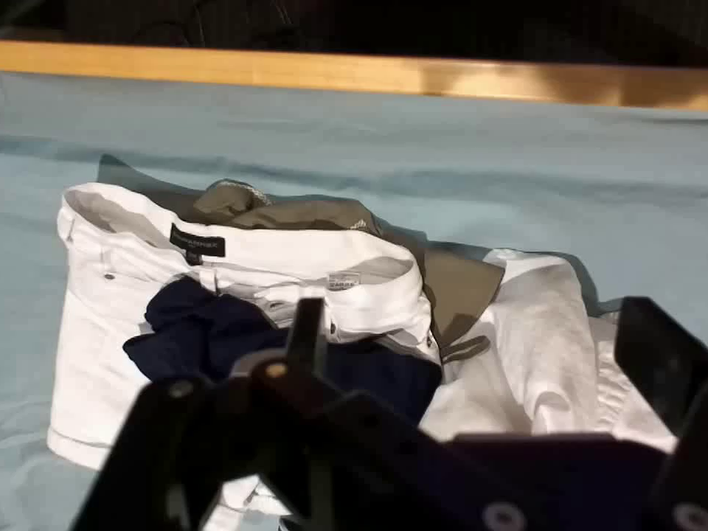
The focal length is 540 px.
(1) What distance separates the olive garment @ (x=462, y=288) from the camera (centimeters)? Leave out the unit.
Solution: 46.1
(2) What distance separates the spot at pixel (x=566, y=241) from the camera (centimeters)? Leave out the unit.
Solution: 44.0
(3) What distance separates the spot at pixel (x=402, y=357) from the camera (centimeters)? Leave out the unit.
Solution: 46.9
